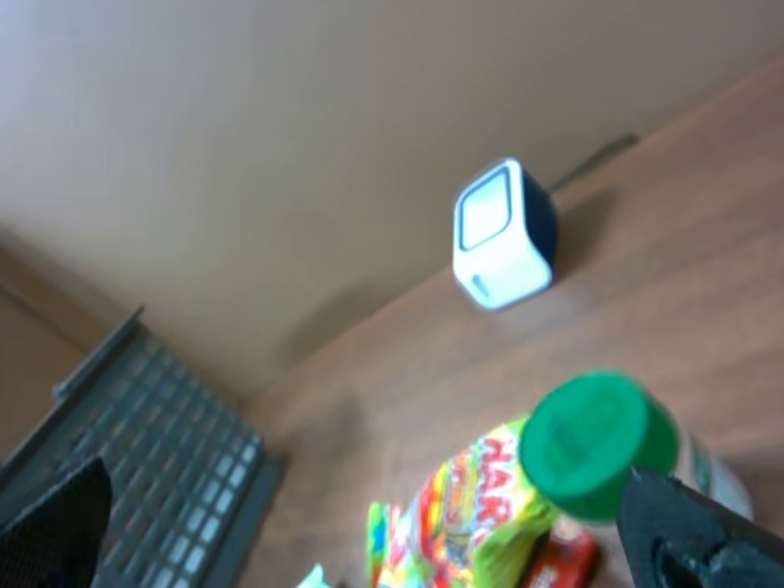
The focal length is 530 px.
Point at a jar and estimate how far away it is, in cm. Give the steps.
Location: (603, 430)
Edges: (585, 524), (679, 424)
Size in pixels = sqrt((679 - 585)^2 + (524 - 424)^2) = 137 px
True size ≈ 5.7 cm
Depth = focal length * true size / size in pixels = 530 * 5.7 / 137 = 22.1 cm
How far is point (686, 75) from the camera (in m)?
0.506
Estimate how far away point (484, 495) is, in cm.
32.5
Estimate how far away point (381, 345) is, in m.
0.740
